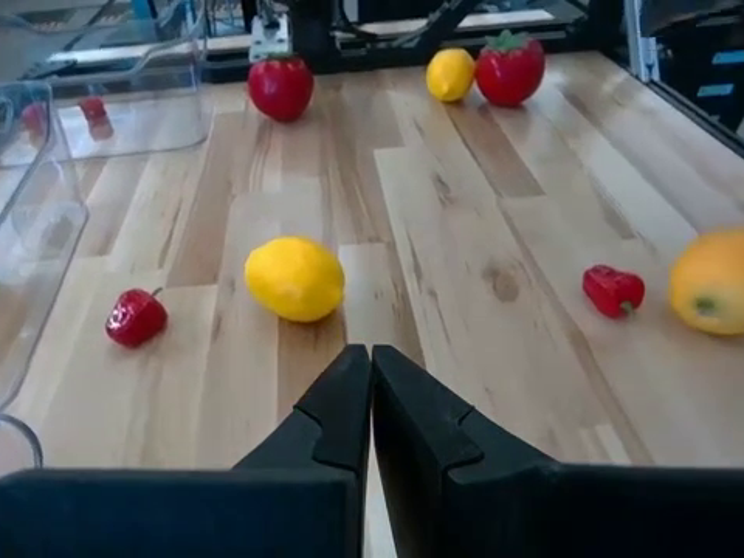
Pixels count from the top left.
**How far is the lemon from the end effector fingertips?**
roughly 19.5 cm

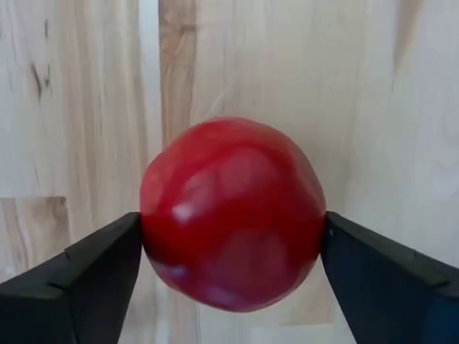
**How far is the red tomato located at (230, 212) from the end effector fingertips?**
roughly 2.6 cm

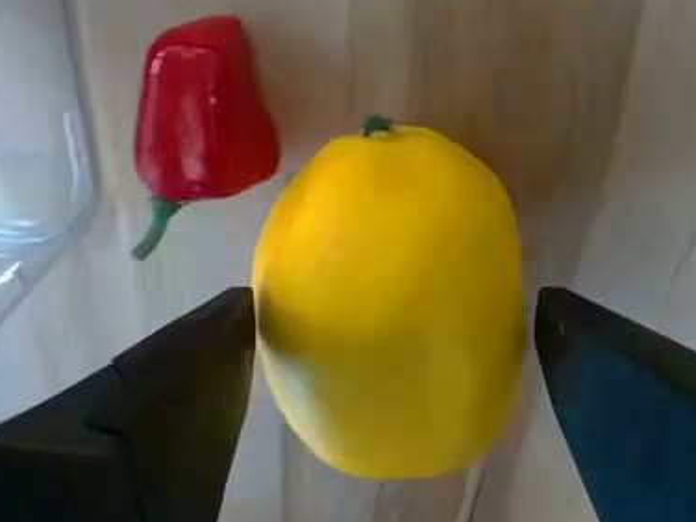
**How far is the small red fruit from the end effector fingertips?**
roughly 5.3 cm

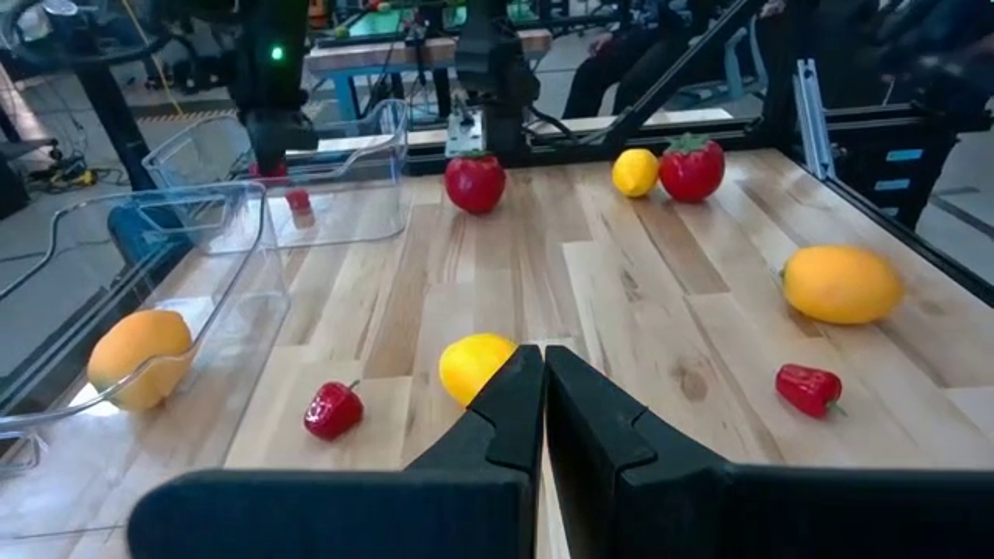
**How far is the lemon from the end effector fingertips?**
roughly 21.0 cm

